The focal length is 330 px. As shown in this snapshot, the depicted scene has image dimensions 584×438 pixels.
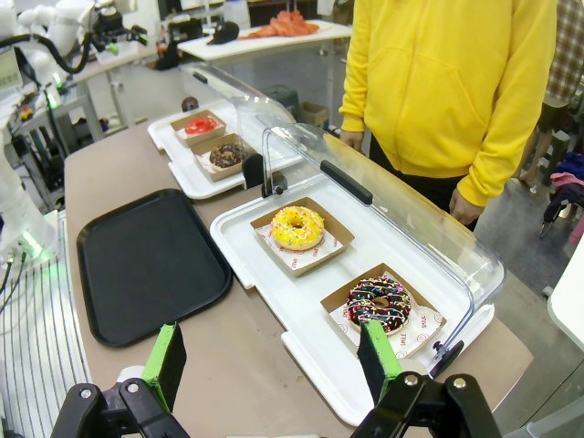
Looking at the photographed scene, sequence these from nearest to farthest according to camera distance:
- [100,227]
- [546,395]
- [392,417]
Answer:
[392,417]
[100,227]
[546,395]

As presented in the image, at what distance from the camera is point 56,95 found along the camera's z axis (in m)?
1.46

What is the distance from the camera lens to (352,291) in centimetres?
46.9

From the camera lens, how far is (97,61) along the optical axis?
1.81m

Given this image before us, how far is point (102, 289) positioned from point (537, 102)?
887mm

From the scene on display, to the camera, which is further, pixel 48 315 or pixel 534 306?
pixel 534 306

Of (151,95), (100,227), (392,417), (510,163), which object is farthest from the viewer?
(151,95)

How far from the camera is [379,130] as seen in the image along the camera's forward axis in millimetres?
785

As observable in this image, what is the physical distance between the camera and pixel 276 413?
37.9 cm

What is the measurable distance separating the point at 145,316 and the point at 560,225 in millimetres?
2448

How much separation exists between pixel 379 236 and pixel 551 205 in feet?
6.21

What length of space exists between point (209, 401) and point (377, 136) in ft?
2.31

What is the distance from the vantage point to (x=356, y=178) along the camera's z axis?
1.374 ft

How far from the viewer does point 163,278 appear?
544 millimetres

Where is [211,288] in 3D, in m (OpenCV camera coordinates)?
(-0.134, 0.104, 0.527)

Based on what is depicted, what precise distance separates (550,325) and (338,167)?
5.181ft

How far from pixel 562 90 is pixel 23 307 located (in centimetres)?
253.5

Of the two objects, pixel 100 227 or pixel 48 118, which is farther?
pixel 48 118

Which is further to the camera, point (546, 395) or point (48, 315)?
point (546, 395)

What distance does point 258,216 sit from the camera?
2.081 ft

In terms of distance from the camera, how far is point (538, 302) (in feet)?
4.40

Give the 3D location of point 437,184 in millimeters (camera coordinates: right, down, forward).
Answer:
(361, -102, 766)

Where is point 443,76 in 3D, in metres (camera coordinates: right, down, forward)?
(0.290, -0.288, 0.547)
